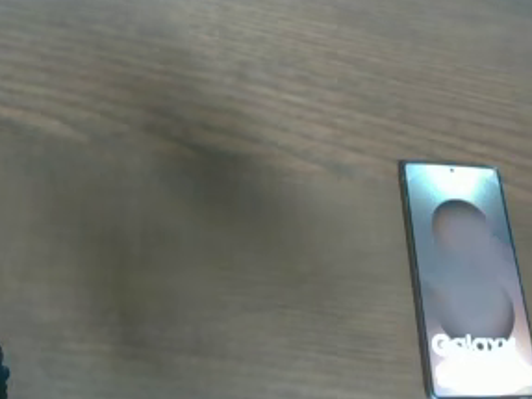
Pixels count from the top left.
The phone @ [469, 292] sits 40.1 centimetres from the camera.
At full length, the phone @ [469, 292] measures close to 15.8 centimetres.
